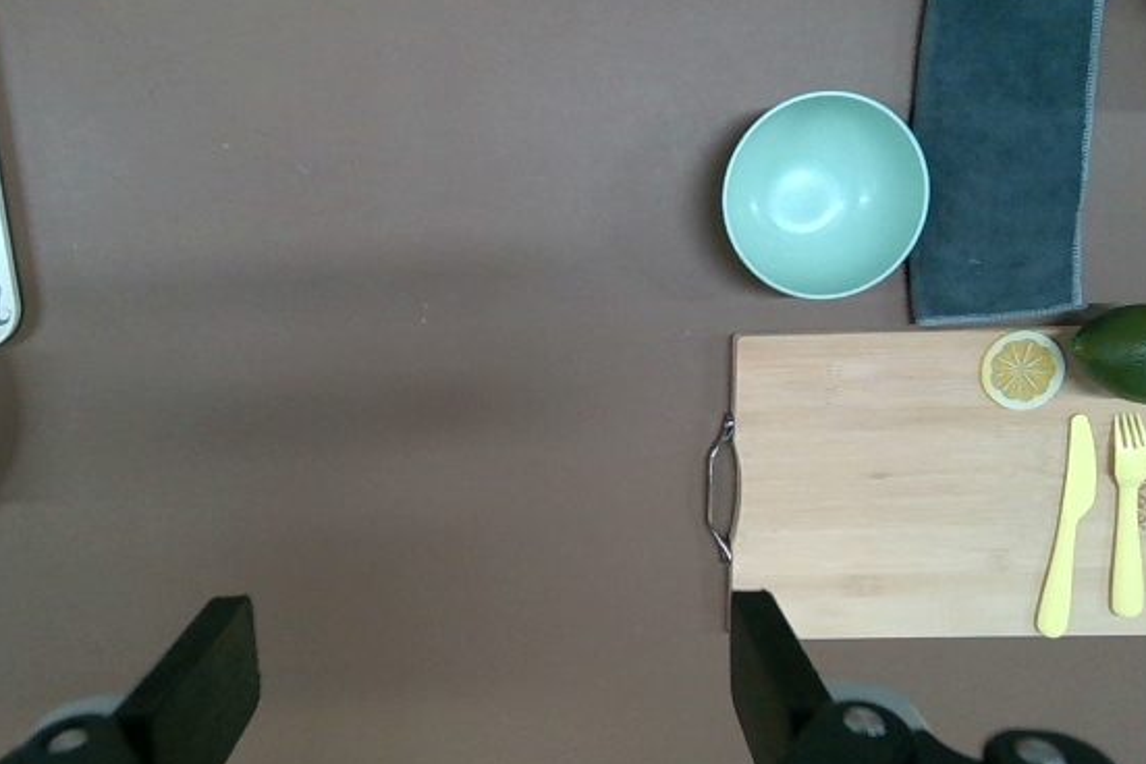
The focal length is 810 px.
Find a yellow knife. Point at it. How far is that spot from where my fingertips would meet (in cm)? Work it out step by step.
Where the fingertips would meet: at (495, 605), depth ≈ 16.4 cm
Yellow knife: at (1080, 470), depth ≈ 58.3 cm
Ahead = object depth - fingertip depth = 58.3 - 16.4 = 41.9 cm
Right of the fingertips ≈ 40.1 cm
Down from the fingertips ≈ 5.6 cm
Distance = √(ahead² + right² + down²) = √(41.9² + 40.1² + 5.6²) = 58.3 cm
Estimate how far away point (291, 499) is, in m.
0.612
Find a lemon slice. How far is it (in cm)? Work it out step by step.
Pixel: (1022, 372)
Edge pixels: (980, 370), (1063, 370)
Apparent size = 1063 - 980 = 83 px
Real size ≈ 5.9 cm
Distance from the camera = focal length × real size / apparent size = 810 × 5.9 / 83 = 57.6 cm
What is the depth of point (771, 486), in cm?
59.3
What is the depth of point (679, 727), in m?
0.636
